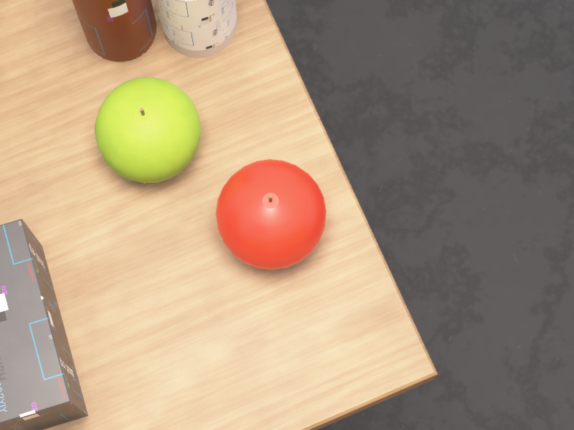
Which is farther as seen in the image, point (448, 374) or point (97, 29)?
point (448, 374)

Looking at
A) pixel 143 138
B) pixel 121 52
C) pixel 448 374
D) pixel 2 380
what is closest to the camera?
pixel 2 380

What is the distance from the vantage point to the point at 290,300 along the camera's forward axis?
946 millimetres

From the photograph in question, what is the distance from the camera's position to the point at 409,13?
1.817m

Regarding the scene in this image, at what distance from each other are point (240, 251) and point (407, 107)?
912 mm

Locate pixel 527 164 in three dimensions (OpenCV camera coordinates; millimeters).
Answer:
(316, -66, 1761)

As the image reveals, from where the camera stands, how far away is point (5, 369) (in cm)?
85.5

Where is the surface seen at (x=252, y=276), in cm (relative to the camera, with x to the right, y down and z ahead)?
(-2.5, 4.3, 95.0)

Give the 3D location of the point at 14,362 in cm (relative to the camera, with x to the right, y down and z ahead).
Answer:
(-17.4, 9.4, 85.6)

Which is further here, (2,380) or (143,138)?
(143,138)

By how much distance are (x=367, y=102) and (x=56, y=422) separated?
95.9cm

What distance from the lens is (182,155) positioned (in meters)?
0.924

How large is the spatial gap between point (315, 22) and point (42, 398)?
105.2 cm

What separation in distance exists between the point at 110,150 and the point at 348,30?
0.937m

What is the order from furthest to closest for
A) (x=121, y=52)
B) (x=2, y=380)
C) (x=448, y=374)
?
(x=448, y=374) → (x=121, y=52) → (x=2, y=380)

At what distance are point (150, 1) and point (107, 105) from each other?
0.085 meters

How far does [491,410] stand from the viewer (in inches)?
66.05

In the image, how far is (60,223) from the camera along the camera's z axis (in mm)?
961

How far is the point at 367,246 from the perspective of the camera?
0.956 m

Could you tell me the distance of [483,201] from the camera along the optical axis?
174.8cm

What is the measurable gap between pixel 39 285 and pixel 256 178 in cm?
15.9

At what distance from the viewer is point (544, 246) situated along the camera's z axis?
1732 mm

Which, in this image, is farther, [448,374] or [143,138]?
[448,374]
